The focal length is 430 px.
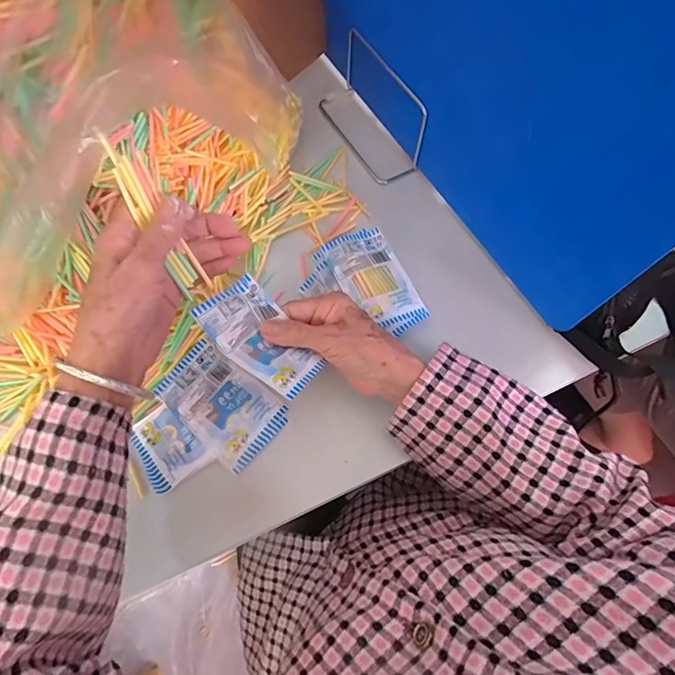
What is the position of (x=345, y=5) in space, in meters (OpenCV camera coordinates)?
(0.008, -0.349, 0.447)

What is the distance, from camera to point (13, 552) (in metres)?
0.23

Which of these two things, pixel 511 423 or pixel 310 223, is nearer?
pixel 511 423

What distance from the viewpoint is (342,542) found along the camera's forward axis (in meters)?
0.41

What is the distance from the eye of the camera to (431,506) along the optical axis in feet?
1.40

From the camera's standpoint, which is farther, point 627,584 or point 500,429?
point 500,429

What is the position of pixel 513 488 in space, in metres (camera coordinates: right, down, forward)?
(0.132, 0.113, 0.320)

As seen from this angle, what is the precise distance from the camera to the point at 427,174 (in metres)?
0.47

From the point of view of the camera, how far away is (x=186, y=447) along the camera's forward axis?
0.37m

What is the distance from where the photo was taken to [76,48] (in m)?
0.41

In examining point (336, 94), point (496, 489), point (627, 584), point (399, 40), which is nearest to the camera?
point (627, 584)

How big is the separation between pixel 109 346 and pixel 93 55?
13.08 inches

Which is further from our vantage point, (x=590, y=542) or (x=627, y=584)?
(x=590, y=542)

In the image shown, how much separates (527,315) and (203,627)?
3.010ft

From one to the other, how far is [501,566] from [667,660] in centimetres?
7.7

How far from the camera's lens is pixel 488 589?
24.0 centimetres

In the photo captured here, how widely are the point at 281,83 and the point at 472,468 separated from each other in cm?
40.8

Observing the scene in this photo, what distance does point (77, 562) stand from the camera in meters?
0.25

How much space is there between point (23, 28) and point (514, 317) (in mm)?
536

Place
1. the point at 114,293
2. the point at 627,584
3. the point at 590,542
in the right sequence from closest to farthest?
1. the point at 627,584
2. the point at 114,293
3. the point at 590,542

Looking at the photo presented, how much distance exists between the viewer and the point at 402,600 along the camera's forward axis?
0.26 metres

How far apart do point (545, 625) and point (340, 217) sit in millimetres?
384

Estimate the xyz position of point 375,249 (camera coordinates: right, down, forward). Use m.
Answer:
(0.038, -0.088, 0.427)
